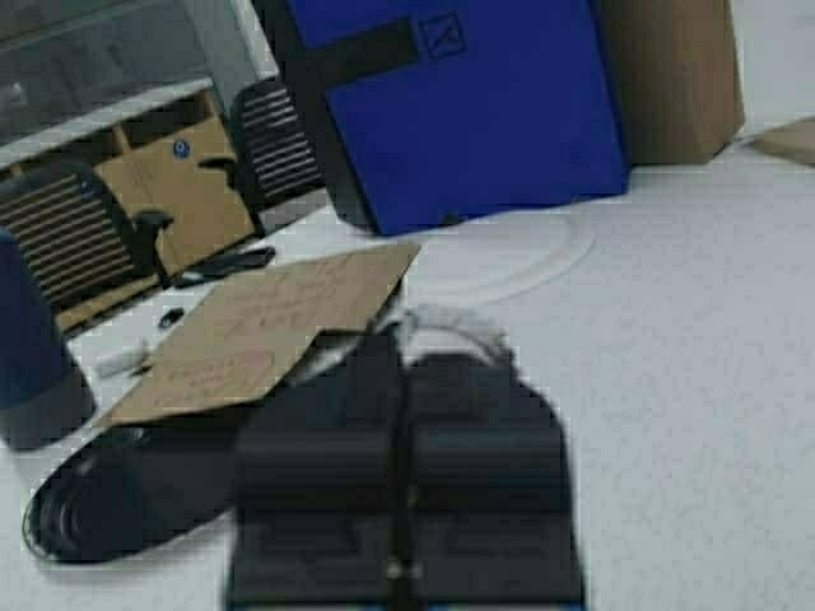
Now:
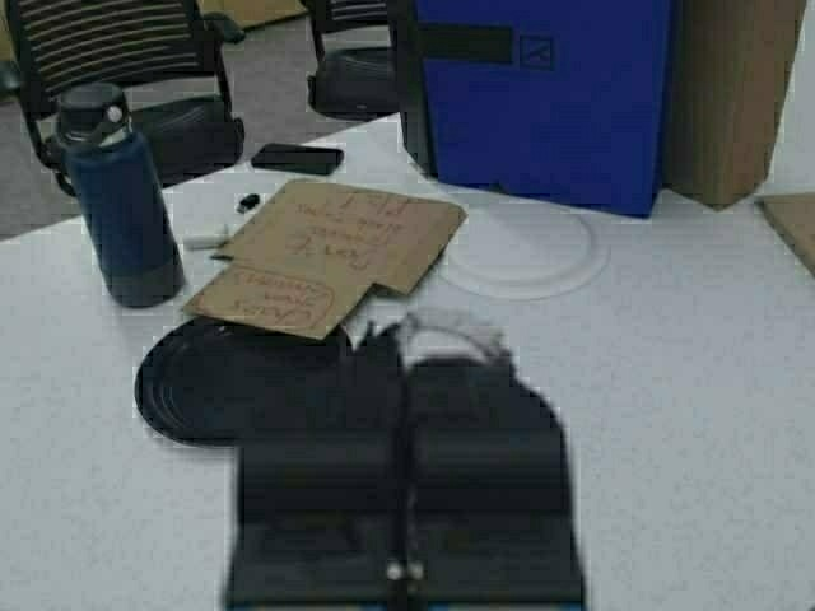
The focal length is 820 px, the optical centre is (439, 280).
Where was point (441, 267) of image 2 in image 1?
[400, 298]
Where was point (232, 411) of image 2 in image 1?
[154, 510]
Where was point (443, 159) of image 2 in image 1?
[383, 209]
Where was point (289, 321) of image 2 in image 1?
[221, 395]
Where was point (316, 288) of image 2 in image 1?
[252, 357]
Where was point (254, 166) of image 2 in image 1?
[177, 288]
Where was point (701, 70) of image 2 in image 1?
[626, 0]
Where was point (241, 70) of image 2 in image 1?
hidden
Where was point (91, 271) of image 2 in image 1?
out of view
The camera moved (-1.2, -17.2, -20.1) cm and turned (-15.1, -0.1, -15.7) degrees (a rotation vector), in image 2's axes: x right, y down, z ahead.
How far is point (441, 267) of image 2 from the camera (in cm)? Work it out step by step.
In image 1: (400, 298)
Lens distortion: small
Without the rotation = (400, 298) rotated by (15.1, 0.1, 15.7) degrees = (427, 69)
Disparity in y = 69 - 267 = -198 px
Pixels from centre = 69 - 280 = -211 px
Depth = (focal length * move down - pixels from centre * move ahead) / disparity = (820 * (-17.2) - (-211) * (-20.1)) / (-198) = (-14104 - 4241.1) / (-198) = -18345.1 / (-198) = 92.7 cm
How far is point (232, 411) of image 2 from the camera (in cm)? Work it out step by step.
In image 1: (154, 510)
Lens distortion: small
Without the rotation = (154, 510) rotated by (15.1, 0.1, 15.7) degrees = (142, 208)
Disparity in y = 208 - 411 = -203 px
Pixels from centre = 208 - 280 = -72 px
Depth = (focal length * move down - pixels from centre * move ahead) / disparity = (820 * (-17.2) - (-72) * (-20.1)) / (-203) = (-14104 - 1447.2) / (-203) = -15551.2 / (-203) = 76.6 cm
